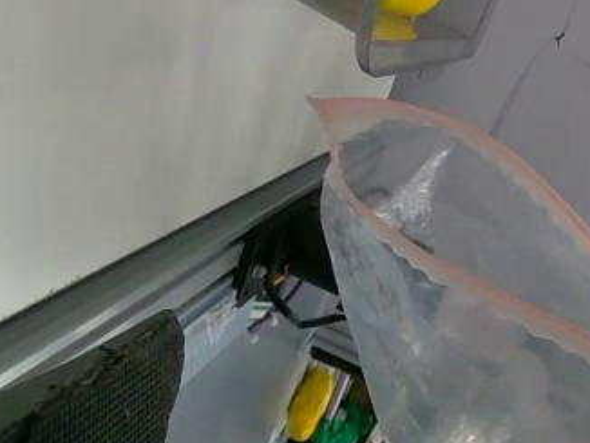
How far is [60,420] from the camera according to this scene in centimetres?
9.9

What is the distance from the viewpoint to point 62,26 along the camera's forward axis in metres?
0.269

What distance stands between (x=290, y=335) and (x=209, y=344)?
0.309 m

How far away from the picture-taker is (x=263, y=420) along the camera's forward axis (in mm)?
941

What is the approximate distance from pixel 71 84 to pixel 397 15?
10.69 inches

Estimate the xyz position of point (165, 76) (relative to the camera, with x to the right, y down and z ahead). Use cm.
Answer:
(-6.0, -6.8, 34.8)

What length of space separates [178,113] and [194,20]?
0.049m

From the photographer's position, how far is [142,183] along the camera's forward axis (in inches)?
14.68

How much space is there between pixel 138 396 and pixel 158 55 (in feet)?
0.780

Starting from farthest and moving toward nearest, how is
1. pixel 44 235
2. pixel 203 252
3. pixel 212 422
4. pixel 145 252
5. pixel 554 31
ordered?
pixel 554 31
pixel 212 422
pixel 203 252
pixel 145 252
pixel 44 235

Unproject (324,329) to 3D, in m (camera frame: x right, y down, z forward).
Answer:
(0.044, 0.156, 1.016)

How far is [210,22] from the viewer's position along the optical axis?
1.200ft

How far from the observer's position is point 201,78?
38.4cm

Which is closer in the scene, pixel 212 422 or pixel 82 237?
pixel 82 237

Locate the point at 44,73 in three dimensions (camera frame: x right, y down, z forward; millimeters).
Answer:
(-89, -53, 271)

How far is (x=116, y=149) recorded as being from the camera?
0.338 m

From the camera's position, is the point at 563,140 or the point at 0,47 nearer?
the point at 0,47

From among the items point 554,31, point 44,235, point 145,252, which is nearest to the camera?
point 44,235

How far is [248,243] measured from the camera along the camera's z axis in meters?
0.561

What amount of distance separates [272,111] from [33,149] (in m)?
0.235

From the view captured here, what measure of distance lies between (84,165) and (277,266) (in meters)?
0.306

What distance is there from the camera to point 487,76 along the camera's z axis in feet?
2.747

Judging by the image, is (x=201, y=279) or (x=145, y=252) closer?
(x=145, y=252)
